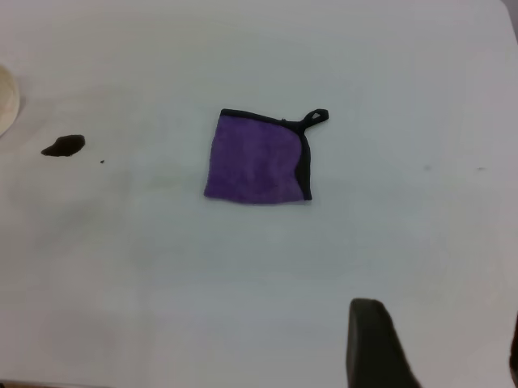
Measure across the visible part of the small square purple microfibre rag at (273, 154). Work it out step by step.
Physical span ≈ 11.5 cm
Edges: (212, 144), (309, 160)
Span in the image = √((309 − 212)² + (160 − 144)²) = 98 px
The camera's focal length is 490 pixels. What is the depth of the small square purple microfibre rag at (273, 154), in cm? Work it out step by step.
Depth = focal length × physical span / span in the image = 490 × 11.5 / 98 = 57.5 cm
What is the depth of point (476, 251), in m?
0.51
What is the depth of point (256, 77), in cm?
63.3
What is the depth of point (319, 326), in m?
0.47
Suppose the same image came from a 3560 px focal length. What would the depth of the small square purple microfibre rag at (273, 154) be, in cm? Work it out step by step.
Depth = focal length × physical span / span in the image = 3560 × 11.5 / 98 = 417.8 cm
